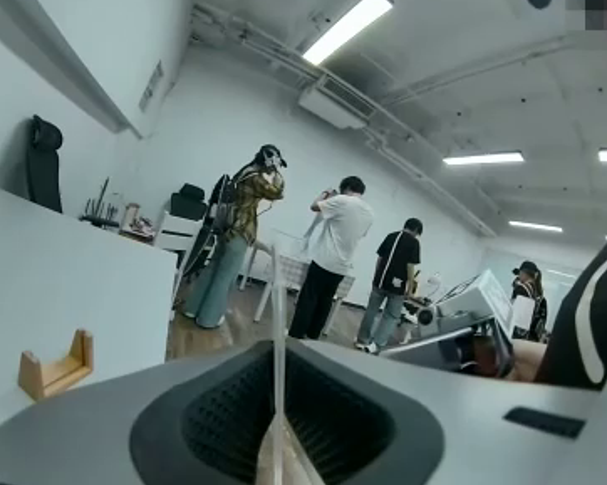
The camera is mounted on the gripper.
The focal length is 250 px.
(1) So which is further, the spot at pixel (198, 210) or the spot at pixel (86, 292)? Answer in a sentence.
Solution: Of the spot at pixel (198, 210) and the spot at pixel (86, 292), the one with the larger depth is the spot at pixel (198, 210).
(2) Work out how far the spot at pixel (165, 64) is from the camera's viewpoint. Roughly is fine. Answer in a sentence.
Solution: In camera coordinates, the spot at pixel (165, 64) has a depth of 7 ft.
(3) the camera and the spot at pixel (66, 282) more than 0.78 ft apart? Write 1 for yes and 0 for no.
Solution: 1
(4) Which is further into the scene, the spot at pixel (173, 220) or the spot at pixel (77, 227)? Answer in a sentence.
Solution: Between the spot at pixel (173, 220) and the spot at pixel (77, 227), the greater distance from the camera belongs to the spot at pixel (173, 220).
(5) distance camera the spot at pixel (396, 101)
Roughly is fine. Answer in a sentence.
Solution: The range from the camera to the spot at pixel (396, 101) is 10 ft.
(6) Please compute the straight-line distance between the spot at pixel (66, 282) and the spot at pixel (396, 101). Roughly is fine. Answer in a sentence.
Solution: The estimated distance from the spot at pixel (396, 101) to the spot at pixel (66, 282) is 12 ft.
